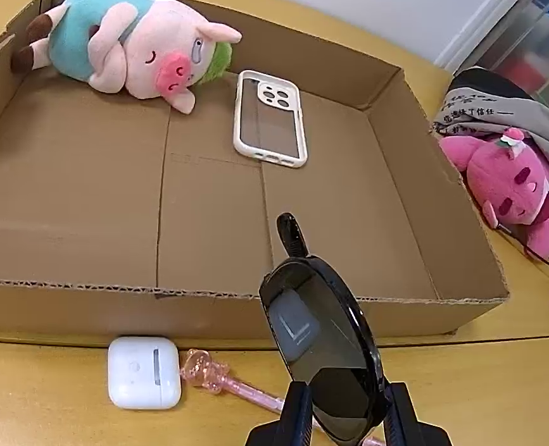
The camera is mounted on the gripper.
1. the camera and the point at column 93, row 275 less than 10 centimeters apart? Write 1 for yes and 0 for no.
0
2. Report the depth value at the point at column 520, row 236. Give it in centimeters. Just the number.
50.1
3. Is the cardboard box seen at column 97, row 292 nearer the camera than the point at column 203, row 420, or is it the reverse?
cardboard box seen at column 97, row 292
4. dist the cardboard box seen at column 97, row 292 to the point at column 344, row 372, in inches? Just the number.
4.4
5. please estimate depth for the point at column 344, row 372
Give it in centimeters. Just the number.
10.2
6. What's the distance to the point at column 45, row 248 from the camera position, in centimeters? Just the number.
23.5
